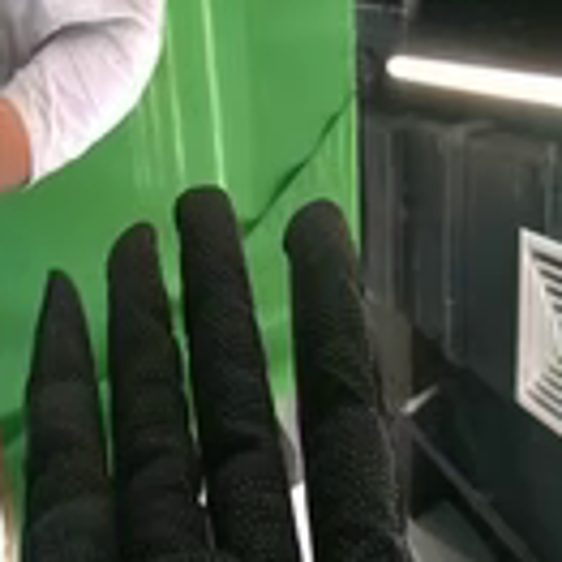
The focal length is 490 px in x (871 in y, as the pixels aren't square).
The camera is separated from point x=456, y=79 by 244 cm.
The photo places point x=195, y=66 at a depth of 145 cm.
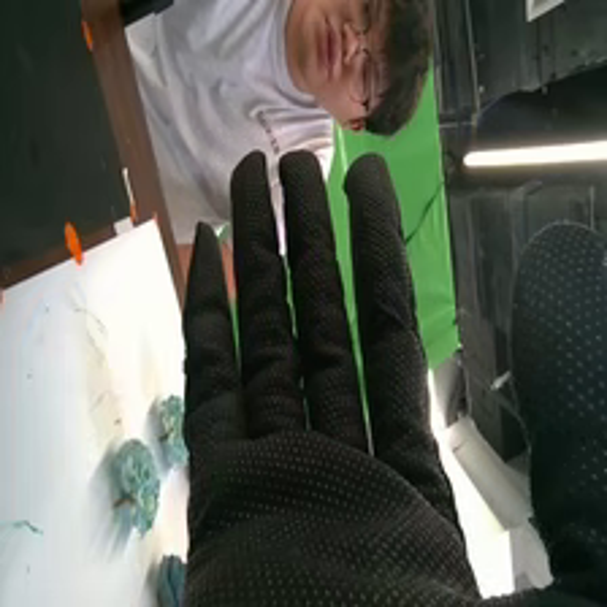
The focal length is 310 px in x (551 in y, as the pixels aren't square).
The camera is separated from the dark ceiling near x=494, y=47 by 223 cm.
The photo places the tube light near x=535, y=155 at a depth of 198 cm.
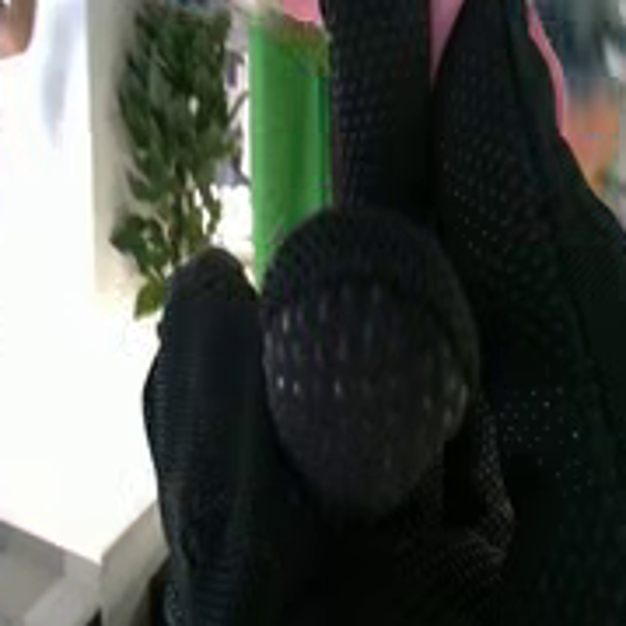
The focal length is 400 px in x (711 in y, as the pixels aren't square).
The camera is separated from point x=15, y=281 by 273 cm.
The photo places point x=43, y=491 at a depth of 287 cm.
